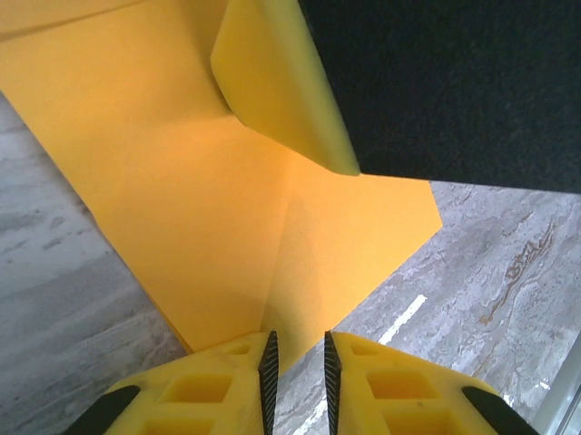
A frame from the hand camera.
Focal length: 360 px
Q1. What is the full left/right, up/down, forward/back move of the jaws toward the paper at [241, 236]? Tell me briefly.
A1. It's 1.5 centimeters left, 3.0 centimeters up and 0.9 centimeters forward.

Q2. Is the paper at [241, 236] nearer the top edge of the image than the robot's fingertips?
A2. Yes.

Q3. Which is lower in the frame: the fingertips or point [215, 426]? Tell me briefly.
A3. Point [215, 426] is lower in the frame.

